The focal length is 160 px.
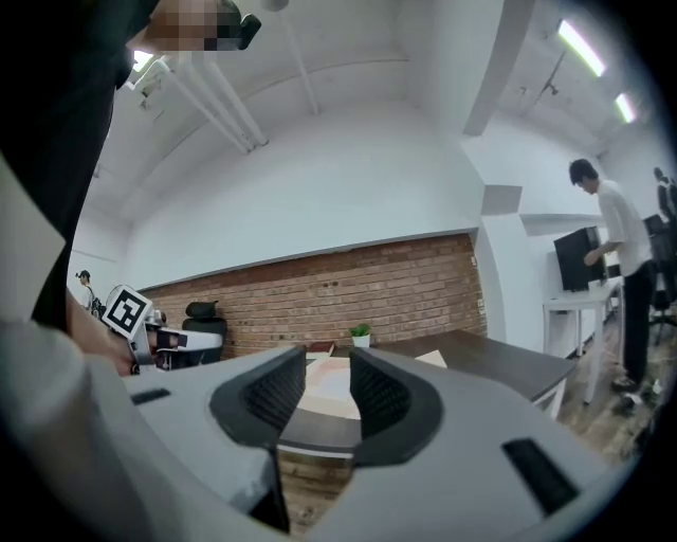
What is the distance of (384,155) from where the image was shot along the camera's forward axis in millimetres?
1083

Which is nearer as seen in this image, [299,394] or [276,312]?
[299,394]

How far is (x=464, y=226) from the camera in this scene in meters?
0.877

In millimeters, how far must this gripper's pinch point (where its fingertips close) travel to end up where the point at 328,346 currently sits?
944

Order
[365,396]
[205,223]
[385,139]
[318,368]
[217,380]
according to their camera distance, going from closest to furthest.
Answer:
[217,380]
[365,396]
[318,368]
[385,139]
[205,223]

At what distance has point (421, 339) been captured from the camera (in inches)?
35.34

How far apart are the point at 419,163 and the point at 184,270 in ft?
7.827

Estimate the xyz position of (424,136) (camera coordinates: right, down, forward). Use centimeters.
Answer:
(82.2, -119.8, 104.5)

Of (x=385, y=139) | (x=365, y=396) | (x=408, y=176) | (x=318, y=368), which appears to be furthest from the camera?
(x=385, y=139)

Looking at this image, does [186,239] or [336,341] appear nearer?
[336,341]

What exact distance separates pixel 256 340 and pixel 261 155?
5.796ft

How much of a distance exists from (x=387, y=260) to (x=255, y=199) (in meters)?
1.202

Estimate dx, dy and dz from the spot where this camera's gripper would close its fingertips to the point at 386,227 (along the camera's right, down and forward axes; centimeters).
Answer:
(36.2, -33.8, 88.1)

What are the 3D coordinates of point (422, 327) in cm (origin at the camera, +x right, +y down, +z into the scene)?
(61.1, 38.5, 95.9)

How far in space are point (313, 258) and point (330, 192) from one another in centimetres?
51.7

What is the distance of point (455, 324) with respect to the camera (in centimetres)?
91.2

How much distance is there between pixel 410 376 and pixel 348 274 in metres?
1.062

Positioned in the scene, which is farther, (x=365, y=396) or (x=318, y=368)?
(x=318, y=368)

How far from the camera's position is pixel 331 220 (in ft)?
3.504

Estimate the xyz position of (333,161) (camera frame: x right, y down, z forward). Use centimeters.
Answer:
(1.3, -89.8, 115.8)

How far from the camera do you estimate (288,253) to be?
3.575 feet

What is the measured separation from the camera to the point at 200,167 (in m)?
1.585

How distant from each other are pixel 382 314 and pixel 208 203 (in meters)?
1.972

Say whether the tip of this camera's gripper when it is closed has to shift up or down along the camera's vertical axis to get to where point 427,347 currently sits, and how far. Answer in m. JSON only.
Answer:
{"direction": "down", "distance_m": 0.369}

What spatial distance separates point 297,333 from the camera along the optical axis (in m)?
1.118

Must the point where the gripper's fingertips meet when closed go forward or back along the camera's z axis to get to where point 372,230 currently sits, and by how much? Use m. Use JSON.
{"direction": "forward", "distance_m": 0.895}

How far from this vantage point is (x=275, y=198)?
1196mm
